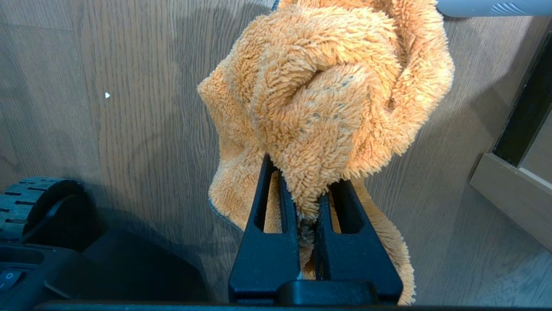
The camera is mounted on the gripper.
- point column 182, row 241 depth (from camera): 514 mm
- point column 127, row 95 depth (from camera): 399 mm
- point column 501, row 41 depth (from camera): 340 mm
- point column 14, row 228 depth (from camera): 348 mm
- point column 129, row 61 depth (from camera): 378 mm
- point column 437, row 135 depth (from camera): 394 mm
